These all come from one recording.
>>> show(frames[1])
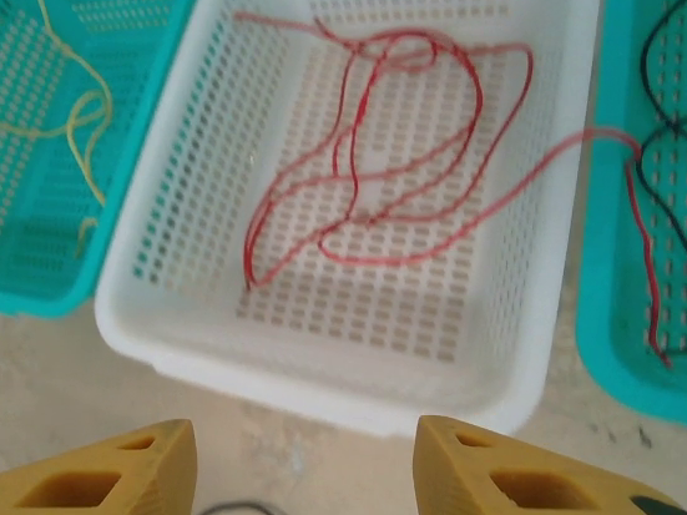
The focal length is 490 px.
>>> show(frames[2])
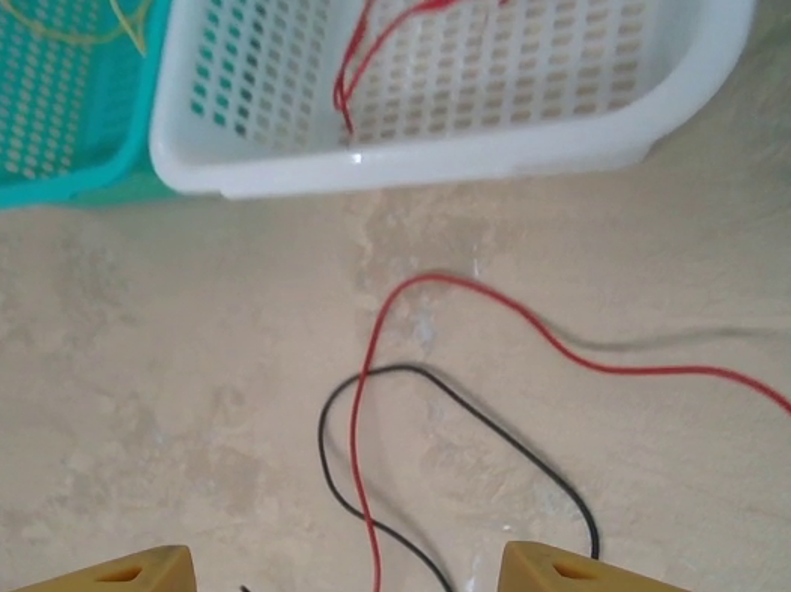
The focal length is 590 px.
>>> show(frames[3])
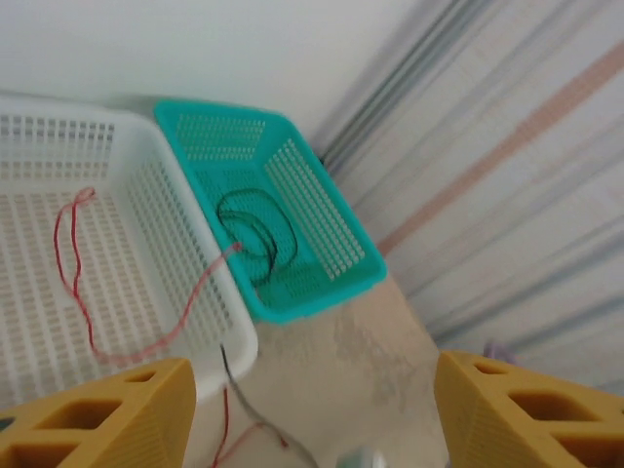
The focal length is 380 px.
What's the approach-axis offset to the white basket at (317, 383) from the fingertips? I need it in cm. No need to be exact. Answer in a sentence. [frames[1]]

Along the gripper's pointing direction, the white basket at (317, 383) lies ahead of the fingertips by 13 centimeters.

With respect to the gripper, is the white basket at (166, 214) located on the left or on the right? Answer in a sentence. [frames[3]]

Measured against the claw, the white basket at (166, 214) lies left.

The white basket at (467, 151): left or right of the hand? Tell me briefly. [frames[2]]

The white basket at (467, 151) lies to the gripper's right.

